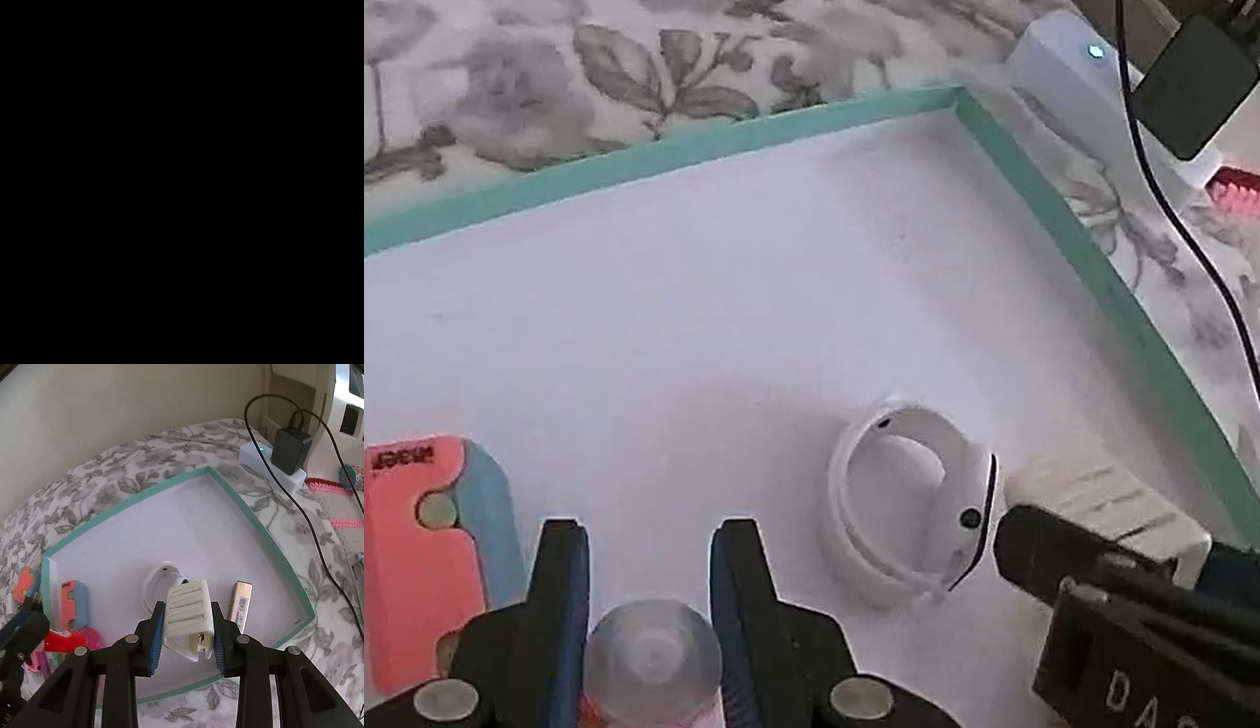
The floral bedspread at [401, 19] lies at roughly 29.2 cm from the camera.
Taking depth into account, the surface at [506, 229] and the floral bedspread at [401, 19] are 13.5 cm apart.
The camera depth at the surface at [495, 420] is 22.2 cm.
Seen from the camera, the surface at [506, 229] lies further off than the surface at [1156, 717] by about 14.7 cm.
The surface at [888, 428] sits 24.9 cm from the camera.
The surface at [888, 428] lies at a distance from the surface at [495, 420] of about 11.7 cm.
